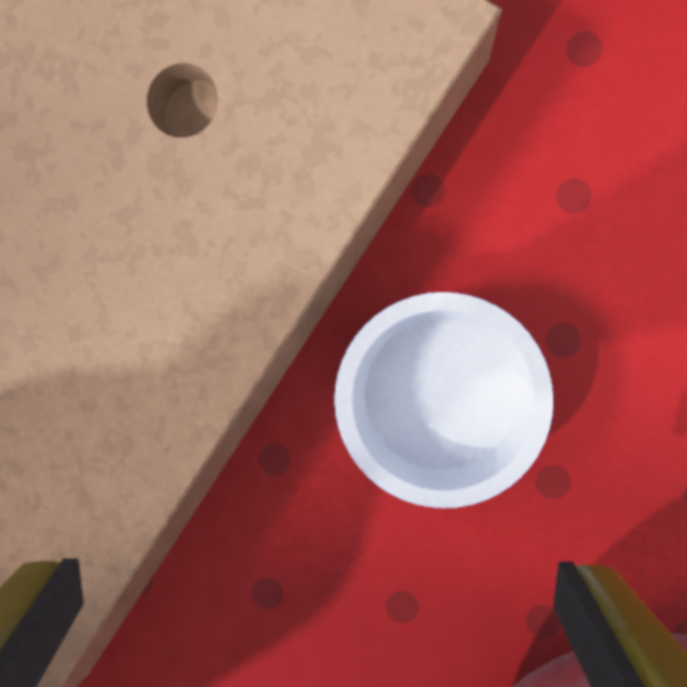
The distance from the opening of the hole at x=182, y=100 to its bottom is 8 millimetres.
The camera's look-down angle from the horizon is 83°.
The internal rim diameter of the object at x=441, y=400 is 32 millimetres.
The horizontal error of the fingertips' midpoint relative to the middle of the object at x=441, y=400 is 29 millimetres.
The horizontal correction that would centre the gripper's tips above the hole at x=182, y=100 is 79 millimetres.
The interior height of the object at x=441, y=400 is 12 millimetres.
